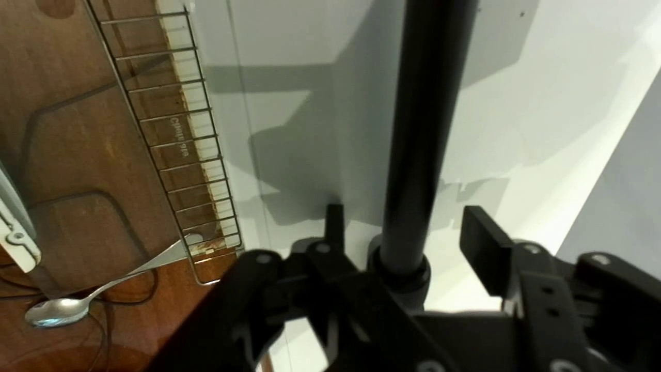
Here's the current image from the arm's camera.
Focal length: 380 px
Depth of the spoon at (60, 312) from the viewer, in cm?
38.9 centimeters.

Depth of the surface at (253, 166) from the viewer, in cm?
13.8 centimeters.

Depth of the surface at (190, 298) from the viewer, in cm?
45.8 centimeters.

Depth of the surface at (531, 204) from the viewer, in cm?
21.2 centimeters.

